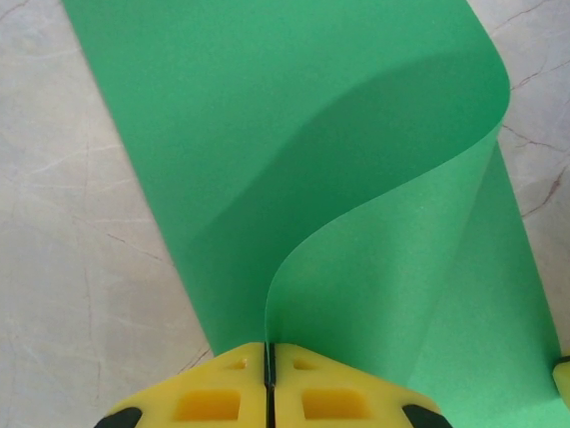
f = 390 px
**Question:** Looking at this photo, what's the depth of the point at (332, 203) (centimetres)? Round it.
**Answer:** 10

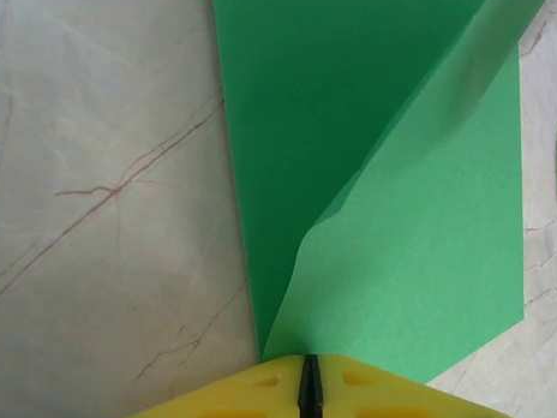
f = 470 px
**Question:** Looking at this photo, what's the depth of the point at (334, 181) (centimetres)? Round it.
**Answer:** 9

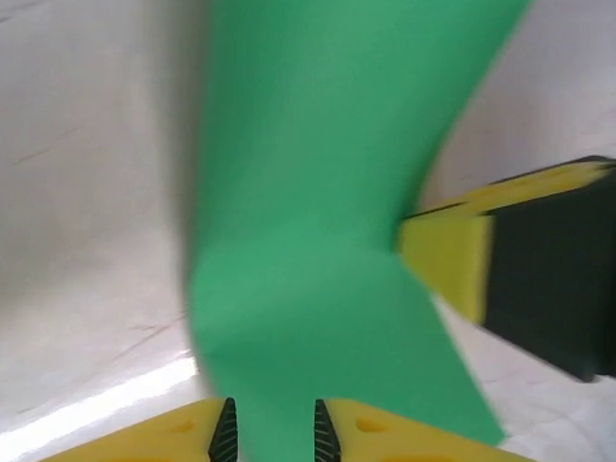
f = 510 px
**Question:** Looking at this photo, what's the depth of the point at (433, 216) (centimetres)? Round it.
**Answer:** 17

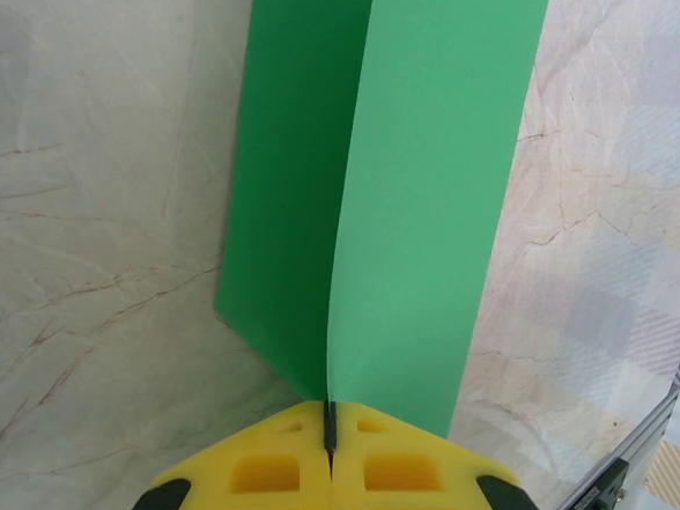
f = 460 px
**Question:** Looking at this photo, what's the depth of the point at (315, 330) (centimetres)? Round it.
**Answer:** 9

